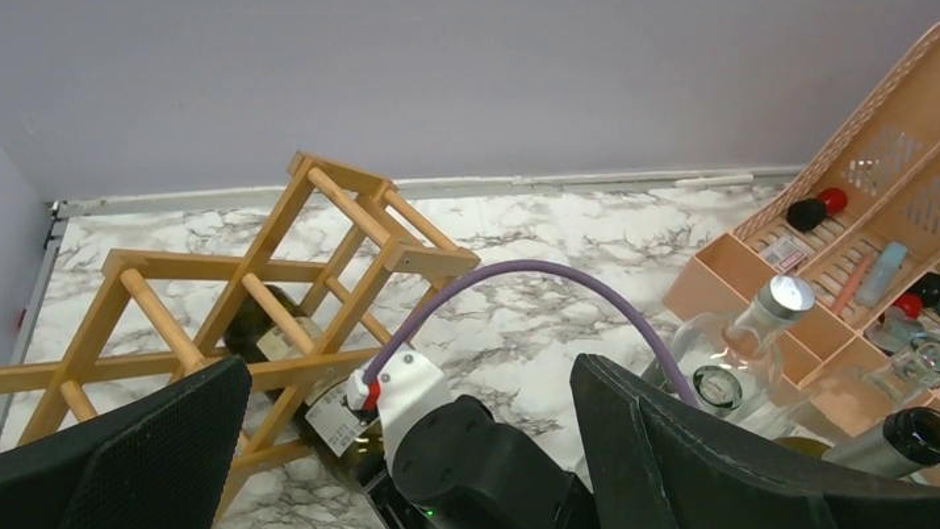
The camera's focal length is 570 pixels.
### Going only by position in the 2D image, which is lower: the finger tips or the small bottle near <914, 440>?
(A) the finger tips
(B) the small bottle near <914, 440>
B

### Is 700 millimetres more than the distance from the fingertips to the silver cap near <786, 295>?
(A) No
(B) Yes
B

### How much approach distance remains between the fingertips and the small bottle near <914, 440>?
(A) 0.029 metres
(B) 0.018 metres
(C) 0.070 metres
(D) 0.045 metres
D

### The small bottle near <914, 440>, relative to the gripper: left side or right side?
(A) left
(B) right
B

